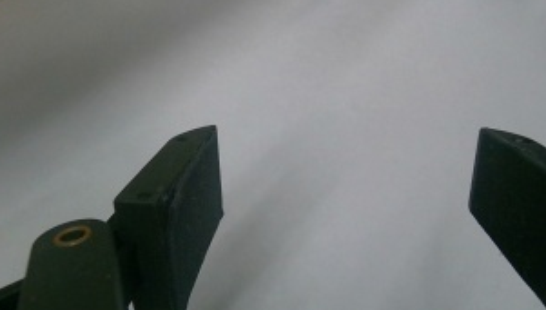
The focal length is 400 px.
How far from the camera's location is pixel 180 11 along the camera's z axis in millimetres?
188

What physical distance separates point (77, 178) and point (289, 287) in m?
0.085

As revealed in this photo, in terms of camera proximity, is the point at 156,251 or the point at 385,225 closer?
the point at 156,251

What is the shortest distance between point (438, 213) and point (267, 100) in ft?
0.296

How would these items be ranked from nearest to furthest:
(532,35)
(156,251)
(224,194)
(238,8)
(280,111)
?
(156,251), (224,194), (280,111), (238,8), (532,35)

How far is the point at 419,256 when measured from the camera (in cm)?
15.7

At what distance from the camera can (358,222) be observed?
159 millimetres

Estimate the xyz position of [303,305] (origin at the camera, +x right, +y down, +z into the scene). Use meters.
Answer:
(0.011, 0.054, 0.141)

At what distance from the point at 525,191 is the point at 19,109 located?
166 millimetres

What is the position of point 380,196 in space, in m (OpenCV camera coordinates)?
(0.046, 0.018, 0.166)

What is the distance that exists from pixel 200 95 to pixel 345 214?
7.9 cm

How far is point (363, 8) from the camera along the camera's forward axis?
218mm

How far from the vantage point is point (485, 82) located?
0.211 m

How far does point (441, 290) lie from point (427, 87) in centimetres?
10.3

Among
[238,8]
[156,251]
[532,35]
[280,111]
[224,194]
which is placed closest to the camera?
[156,251]

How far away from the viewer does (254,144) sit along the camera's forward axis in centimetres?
16.5

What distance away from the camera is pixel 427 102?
195 millimetres

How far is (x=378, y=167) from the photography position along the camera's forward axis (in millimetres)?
172

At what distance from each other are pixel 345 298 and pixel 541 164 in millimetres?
90

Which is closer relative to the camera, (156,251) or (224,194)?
(156,251)

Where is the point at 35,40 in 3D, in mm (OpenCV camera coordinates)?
(-96, -46, 167)

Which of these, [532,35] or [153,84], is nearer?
[153,84]

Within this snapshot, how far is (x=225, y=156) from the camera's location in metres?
0.161
